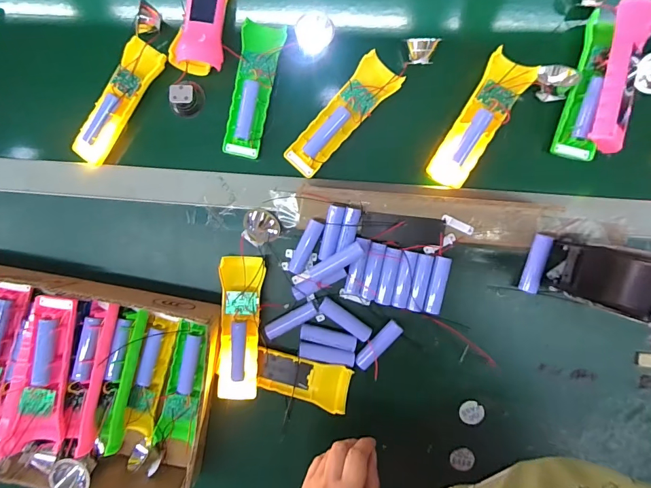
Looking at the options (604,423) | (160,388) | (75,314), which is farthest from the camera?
(604,423)

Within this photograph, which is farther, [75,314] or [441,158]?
[441,158]

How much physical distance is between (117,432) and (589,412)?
1.728 ft

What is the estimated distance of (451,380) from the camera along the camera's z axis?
490 mm

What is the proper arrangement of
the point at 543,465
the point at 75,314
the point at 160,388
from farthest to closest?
the point at 160,388 → the point at 75,314 → the point at 543,465

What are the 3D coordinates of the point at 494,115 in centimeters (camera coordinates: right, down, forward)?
(18.3, -14.3, 43.6)

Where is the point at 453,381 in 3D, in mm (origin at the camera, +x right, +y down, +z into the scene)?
(146, 159, 490)

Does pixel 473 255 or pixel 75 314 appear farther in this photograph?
pixel 473 255

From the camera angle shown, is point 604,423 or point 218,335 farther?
point 604,423

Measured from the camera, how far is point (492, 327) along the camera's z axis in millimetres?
481

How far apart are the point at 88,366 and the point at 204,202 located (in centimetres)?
21.6

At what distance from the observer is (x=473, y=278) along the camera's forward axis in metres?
0.472

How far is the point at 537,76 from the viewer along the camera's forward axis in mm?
437

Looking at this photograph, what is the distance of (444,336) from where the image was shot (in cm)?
48.1

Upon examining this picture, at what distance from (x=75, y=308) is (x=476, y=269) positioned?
0.444 metres

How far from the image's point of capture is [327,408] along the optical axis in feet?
1.505

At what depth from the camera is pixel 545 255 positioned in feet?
1.496

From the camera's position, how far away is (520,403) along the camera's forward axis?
48.7cm

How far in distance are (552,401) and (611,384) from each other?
69 millimetres

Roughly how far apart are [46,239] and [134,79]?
24.3cm

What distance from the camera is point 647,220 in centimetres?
48.1

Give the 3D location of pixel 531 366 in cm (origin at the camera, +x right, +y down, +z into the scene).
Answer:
(23.0, 13.7, 48.4)

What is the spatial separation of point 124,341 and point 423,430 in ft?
1.192
